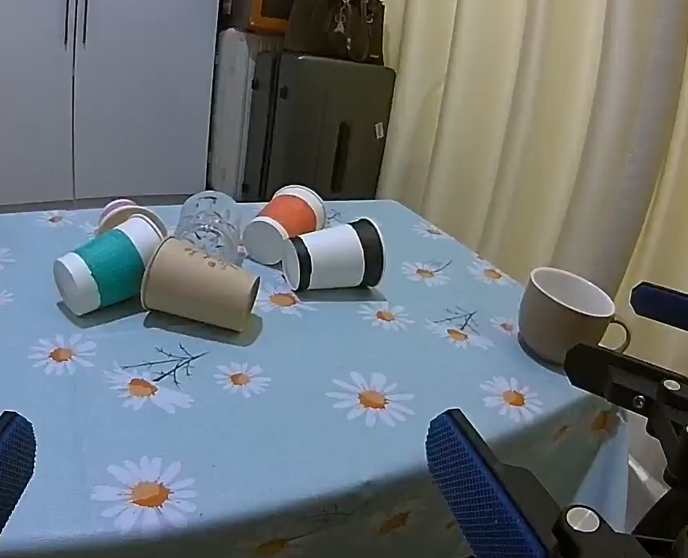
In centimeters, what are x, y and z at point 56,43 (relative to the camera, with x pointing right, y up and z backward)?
(-91.6, 80.8, -129.6)

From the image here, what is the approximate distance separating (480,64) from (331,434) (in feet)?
3.832

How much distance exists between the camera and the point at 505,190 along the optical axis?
1.200 metres

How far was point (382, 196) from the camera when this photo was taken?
5.168 feet

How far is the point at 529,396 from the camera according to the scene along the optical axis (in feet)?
1.368

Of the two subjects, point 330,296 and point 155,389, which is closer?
point 155,389

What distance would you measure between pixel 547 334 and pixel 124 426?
15.18 inches

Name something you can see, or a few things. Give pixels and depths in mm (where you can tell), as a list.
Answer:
- clear glass (204, 221)
- kraft paper cup (201, 292): 389 mm
- black-and-white cup (335, 253): 490 mm
- worktop (201, 465): 281 mm
- orange cup (285, 218): 541 mm
- teal cup (106, 274): 378 mm

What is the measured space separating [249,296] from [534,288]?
10.88 inches

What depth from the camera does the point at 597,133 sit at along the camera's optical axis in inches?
36.54

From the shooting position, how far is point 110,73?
1447 millimetres

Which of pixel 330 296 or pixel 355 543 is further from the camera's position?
pixel 330 296

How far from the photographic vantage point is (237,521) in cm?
25.3

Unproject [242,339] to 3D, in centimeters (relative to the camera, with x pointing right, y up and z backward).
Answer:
(-8.5, -5.2, -41.1)

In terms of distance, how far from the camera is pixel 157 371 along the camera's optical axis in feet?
1.144

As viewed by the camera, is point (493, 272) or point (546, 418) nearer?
point (546, 418)

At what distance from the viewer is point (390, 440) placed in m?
0.338

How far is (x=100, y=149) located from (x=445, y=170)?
3.859 feet
